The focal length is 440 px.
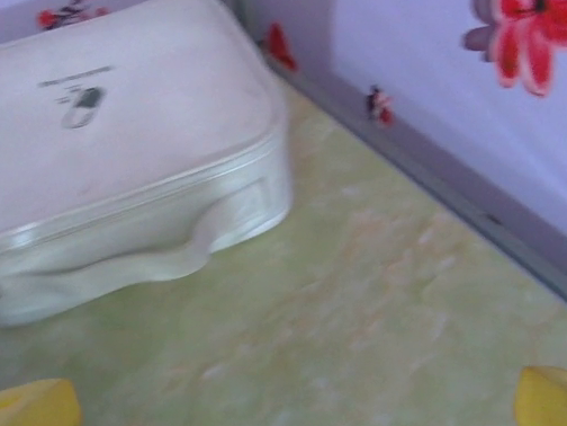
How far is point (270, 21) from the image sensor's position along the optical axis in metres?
0.531

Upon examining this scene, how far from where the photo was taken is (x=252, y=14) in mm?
555

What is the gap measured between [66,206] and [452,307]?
9.84 inches

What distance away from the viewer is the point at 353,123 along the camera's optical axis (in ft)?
1.513

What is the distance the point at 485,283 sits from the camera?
30.0 centimetres

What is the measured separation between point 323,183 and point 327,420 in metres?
0.185

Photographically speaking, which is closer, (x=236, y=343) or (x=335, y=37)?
(x=236, y=343)

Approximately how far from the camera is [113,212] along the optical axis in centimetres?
25.4

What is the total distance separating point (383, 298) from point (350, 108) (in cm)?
25.1

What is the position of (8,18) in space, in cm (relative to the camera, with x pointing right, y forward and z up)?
(-27.0, 43.2, 19.1)

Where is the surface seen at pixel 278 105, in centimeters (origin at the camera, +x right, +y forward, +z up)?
(-0.3, 28.5, 6.9)

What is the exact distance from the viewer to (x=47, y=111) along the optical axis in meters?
0.308

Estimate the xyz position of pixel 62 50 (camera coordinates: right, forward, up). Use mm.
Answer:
(-175, 349, 129)

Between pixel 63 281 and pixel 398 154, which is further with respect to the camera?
pixel 398 154

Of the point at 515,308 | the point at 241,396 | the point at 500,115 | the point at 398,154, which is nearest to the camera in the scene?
the point at 241,396

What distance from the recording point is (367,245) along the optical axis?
326mm

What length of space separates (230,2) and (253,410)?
0.475m

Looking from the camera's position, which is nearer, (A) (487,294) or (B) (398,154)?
(A) (487,294)

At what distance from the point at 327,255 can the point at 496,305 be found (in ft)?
0.391

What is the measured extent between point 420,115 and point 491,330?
0.201 m

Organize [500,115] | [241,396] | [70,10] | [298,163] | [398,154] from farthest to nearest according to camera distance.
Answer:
1. [70,10]
2. [398,154]
3. [298,163]
4. [500,115]
5. [241,396]

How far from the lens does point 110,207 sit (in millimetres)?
252

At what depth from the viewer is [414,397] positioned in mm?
258
